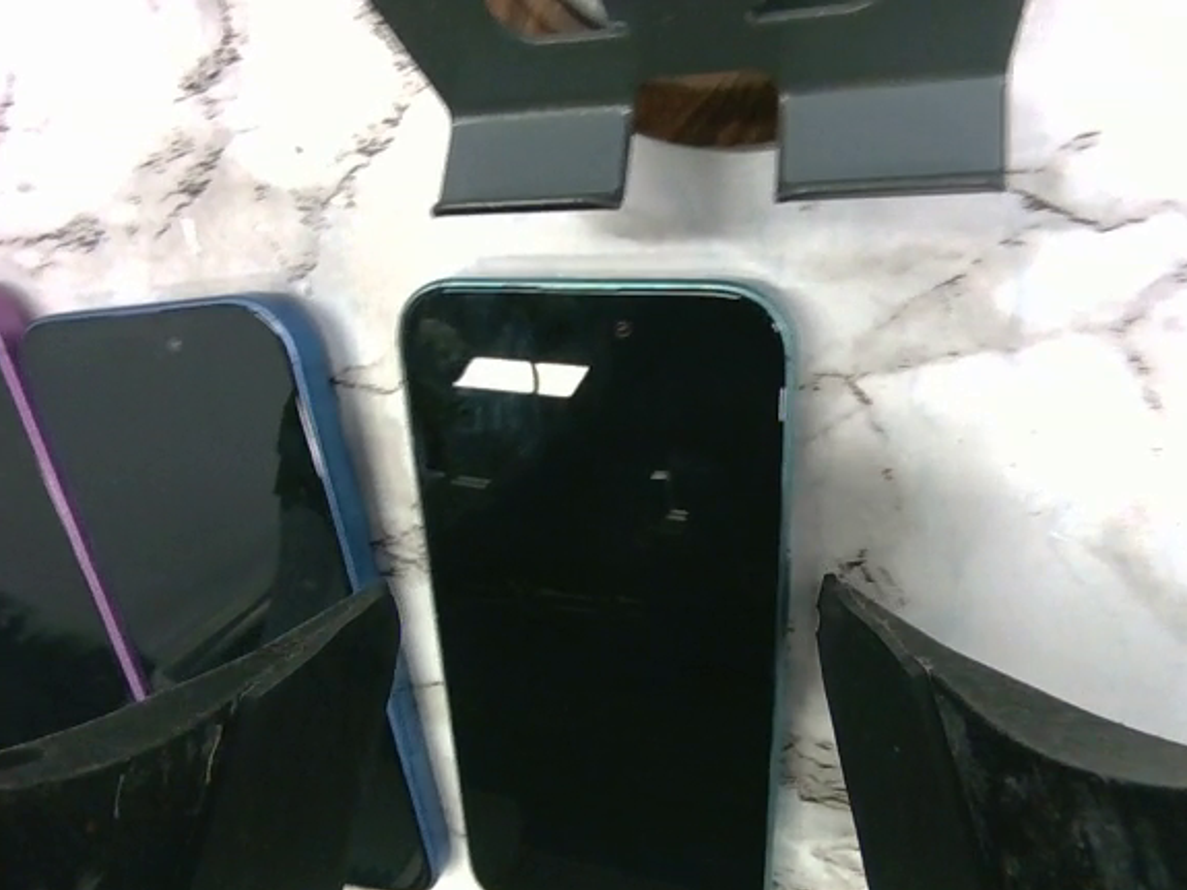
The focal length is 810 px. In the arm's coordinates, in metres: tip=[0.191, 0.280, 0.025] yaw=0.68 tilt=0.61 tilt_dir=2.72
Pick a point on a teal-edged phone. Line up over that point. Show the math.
Teal-edged phone: at (605, 597)
Going straight down, the gripper lands at: (613, 597)
Offset right in the picture ≈ -0.001 m
Offset up in the picture ≈ 0.000 m
Picture right, in the arm's axes = (cos(yaw), sin(yaw)) = (cos(0.68), sin(0.68)) = (0.778, 0.629)
Picture up, in the arm's axes = (-sin(yaw), cos(yaw)) = (-0.629, 0.778)
Move = offset right · picture right + offset up · picture up = -0.001 · (0.778, 0.629) + 0.000 · (-0.629, 0.778) = (-0.001, -0.001) m
New position = tip + move = (0.191, 0.280) + (-0.001, -0.001) = (0.190, 0.279) m
Distance to move = √((-0.001)² + (-0.001)²) = 0.001 m
Lined up to begin with (within 0.02 m)? 0.001 < 0.02, so yes
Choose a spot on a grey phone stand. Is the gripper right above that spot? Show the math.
Grey phone stand: at (531, 155)
Going straight down, the gripper lands at: (613, 597)
Offset right in the picture ≈ 0.001 m
Offset up in the picture ≈ 0.075 m
Picture right, in the arm's axes = (cos(yaw), sin(yaw)) = (cos(0.68), sin(0.68)) = (0.778, 0.629)
Picture up, in the arm's axes = (-sin(yaw), cos(yaw)) = (-0.629, 0.778)
Move = offset right · picture right + offset up · picture up = 0.001 · (0.778, 0.629) + 0.075 · (-0.629, 0.778) = (-0.046, 0.059) m
New position = tip + move = (0.191, 0.280) + (-0.046, 0.059) = (0.145, 0.339) m
Distance to move = √((-0.046)² + 0.059²) = 0.075 m
Lined up (within 0.02 m)? 0.075 ≥ 0.02, so no
